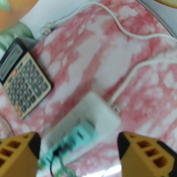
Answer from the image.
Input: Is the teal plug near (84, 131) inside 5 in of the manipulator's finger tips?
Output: yep
